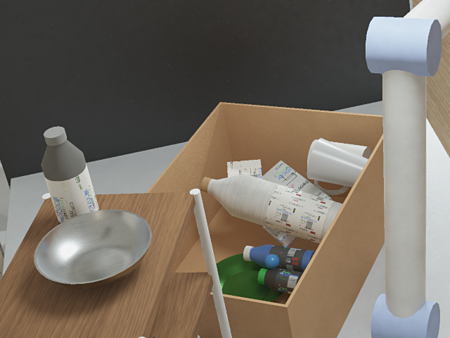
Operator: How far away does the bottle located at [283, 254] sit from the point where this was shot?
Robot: ~2.11 m
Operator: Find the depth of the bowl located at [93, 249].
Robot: ~1.51 m
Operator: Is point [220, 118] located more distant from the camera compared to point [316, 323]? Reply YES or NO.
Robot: YES
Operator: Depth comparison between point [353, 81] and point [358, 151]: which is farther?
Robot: point [353, 81]
